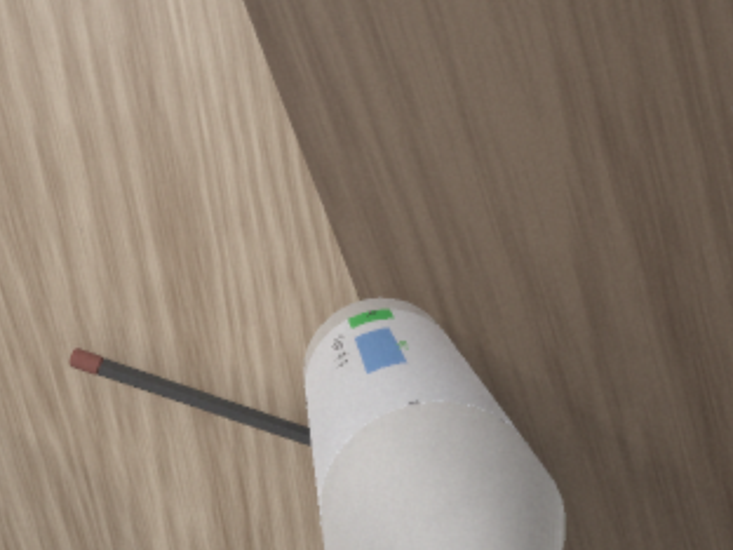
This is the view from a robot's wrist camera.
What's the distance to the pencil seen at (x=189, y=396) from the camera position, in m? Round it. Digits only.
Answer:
0.26
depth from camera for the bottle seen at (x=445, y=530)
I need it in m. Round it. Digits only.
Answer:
0.15
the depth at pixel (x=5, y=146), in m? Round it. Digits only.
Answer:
0.24
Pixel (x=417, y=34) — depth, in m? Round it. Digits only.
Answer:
0.25
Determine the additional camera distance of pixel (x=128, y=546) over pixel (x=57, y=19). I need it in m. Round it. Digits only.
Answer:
0.05
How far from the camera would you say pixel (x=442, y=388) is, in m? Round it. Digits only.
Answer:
0.19
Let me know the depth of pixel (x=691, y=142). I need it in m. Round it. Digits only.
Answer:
0.27
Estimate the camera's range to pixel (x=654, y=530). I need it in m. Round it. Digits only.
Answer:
0.31
